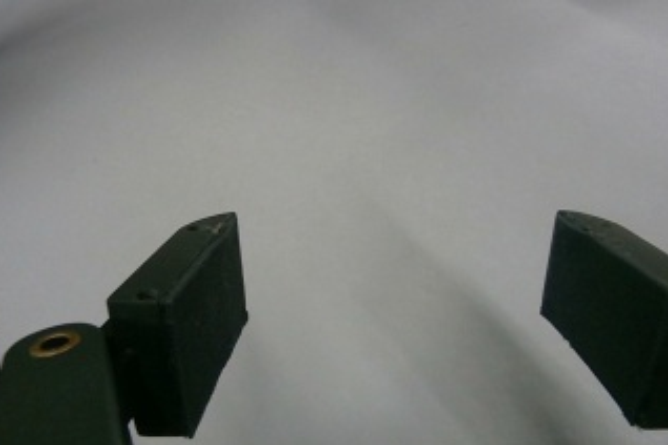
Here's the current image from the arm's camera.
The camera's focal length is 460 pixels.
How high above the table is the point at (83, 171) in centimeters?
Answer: approximately 0.0 cm
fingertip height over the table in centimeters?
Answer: approximately 3.2 cm
